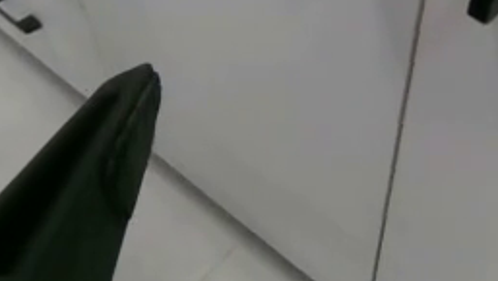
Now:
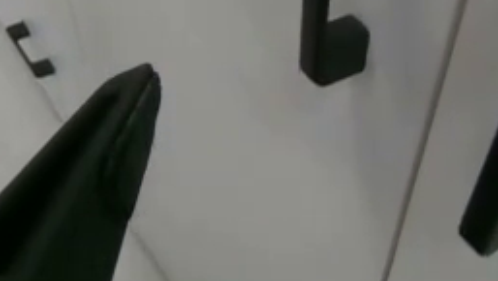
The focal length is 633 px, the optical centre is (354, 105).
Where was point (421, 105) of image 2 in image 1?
out of view
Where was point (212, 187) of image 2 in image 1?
[238, 76]
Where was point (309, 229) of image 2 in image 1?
[337, 76]
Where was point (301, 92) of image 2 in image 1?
out of view
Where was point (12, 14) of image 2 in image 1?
out of view
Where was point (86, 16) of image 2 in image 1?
out of view
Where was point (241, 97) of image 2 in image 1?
out of view
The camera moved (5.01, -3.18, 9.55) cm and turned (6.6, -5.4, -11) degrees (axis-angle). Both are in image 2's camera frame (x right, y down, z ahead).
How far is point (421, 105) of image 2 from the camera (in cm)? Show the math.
Match in image 1: out of view, so can't triangulate
Estimated depth: about 20.4 cm
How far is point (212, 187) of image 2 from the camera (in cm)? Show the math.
Match in image 1: (238, 76)
Lens distortion: small
With the camera's turn undone = (238, 76) rotated by (-6.6, 5.4, 11) degrees = (299, 133)
Parallax in x = 299 - 212 = 87 px
Pixels from centre = 299 - 354 = -55 px
Depth = (focal length * move right - pixels from centre * move ahead) / parallax = (633 * 5.01 - (-55) * 9.55) / 87 = (3171.33 - (-525.25)) / 87 = 3696.58 / 87 = 42.5 cm
